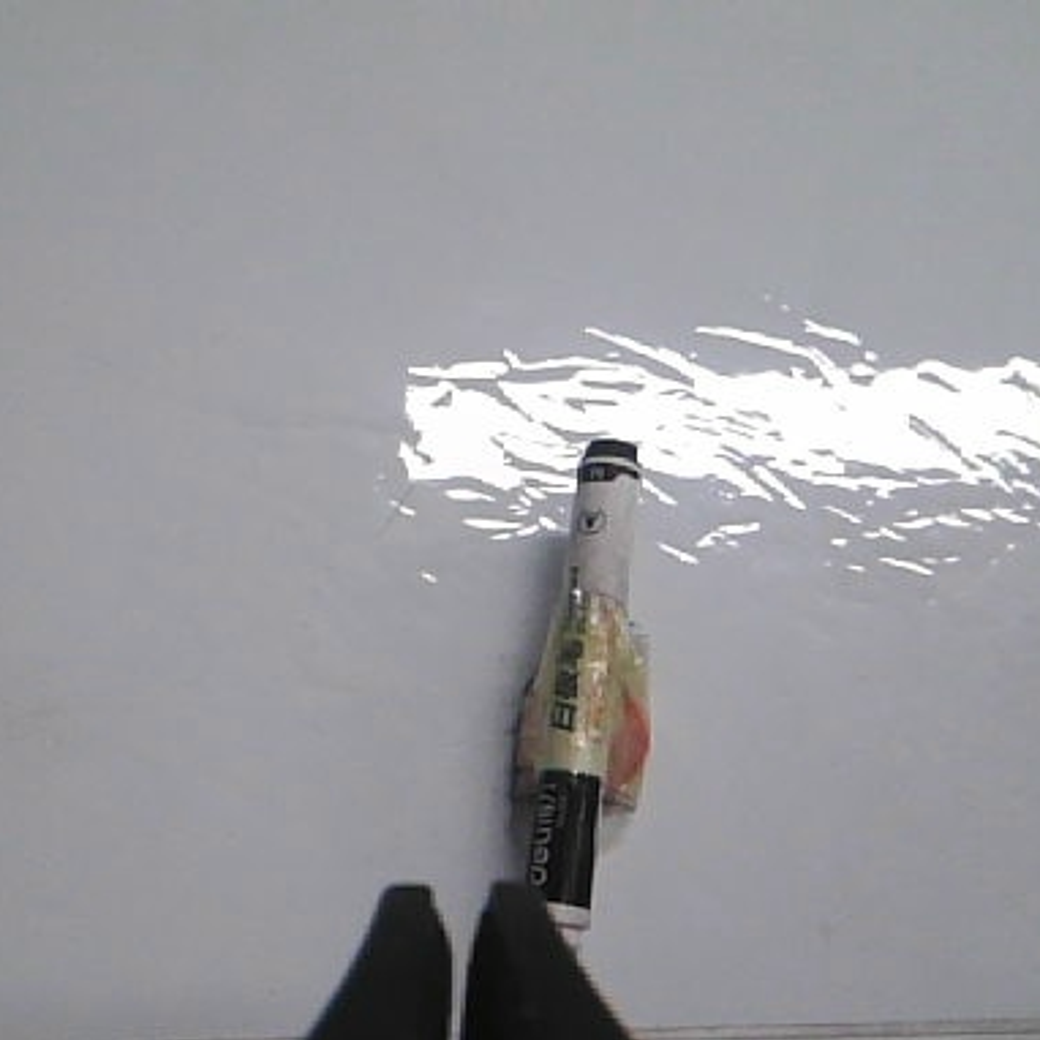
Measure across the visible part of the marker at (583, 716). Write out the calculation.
Real size ≈ 10.6 cm
Edge pixels: (583, 456), (583, 927)
Size in pixels = 927 - 456 = 471 px
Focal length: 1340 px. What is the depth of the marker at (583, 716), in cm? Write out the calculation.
Depth = focal length · real size / size in pixels = 1340 · 10.6 / 471 = 30.2 cm
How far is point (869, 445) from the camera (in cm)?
35.1
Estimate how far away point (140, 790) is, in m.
0.296
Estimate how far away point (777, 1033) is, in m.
0.295
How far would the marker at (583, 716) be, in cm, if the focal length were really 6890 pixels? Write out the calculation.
Depth = focal length · real size / size in pixels = 6890 · 10.6 / 471 = 155.1 cm
